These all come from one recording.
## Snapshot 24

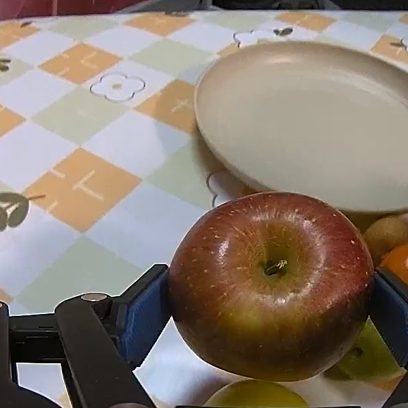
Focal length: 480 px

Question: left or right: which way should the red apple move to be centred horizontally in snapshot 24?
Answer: left

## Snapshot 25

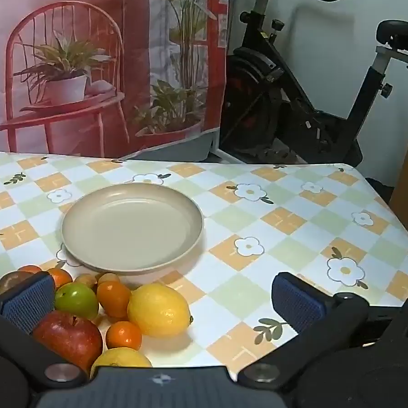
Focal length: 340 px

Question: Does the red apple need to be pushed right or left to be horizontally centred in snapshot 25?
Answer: right

